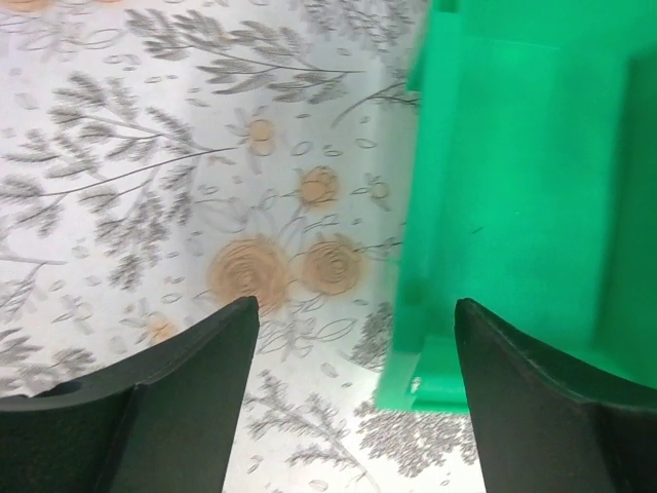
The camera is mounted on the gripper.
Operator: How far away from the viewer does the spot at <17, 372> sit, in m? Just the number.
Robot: 0.231
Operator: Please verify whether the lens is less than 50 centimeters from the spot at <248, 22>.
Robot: yes
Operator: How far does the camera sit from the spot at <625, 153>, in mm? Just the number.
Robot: 197
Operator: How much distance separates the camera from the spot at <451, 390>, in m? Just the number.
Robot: 0.182
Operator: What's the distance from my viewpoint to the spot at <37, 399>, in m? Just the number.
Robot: 0.071
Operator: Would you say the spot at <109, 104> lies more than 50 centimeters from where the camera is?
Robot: no
